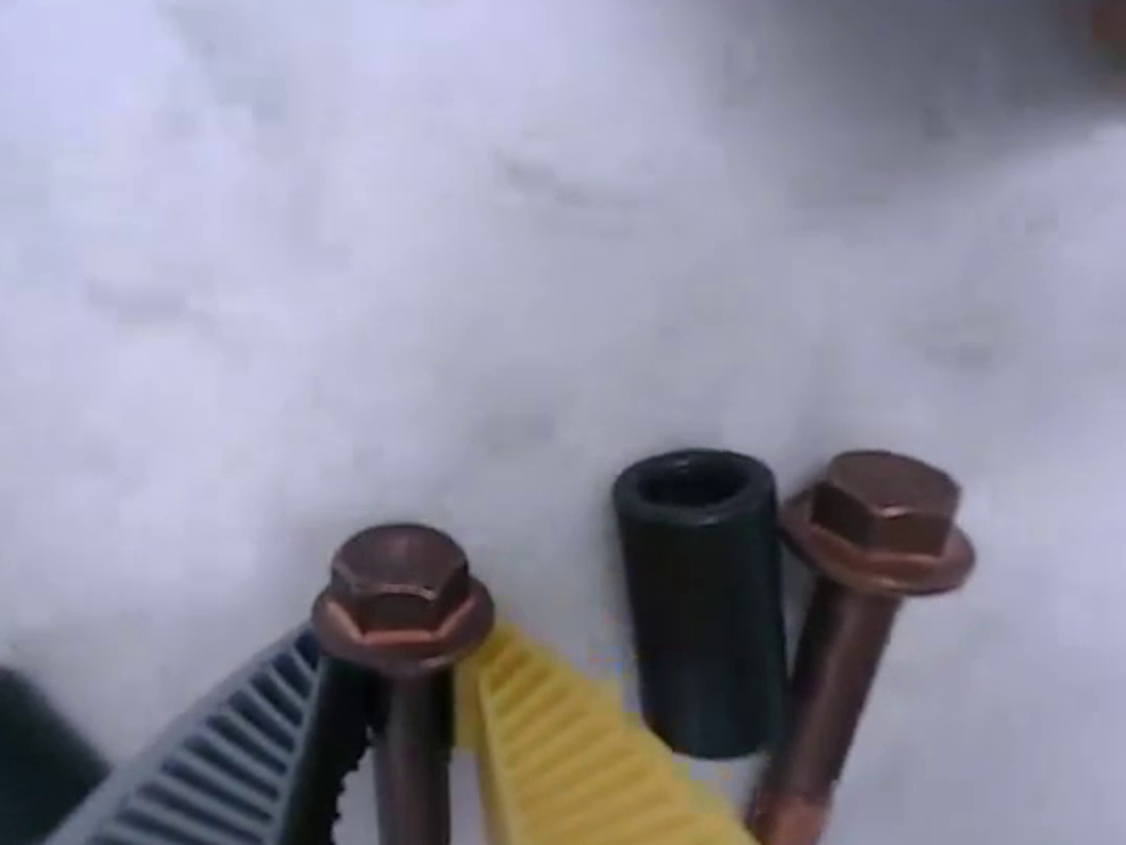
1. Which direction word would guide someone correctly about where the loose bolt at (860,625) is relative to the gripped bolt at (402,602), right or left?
right
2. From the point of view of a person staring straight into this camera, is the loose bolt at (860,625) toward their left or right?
left
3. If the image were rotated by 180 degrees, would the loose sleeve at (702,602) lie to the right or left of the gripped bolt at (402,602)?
left
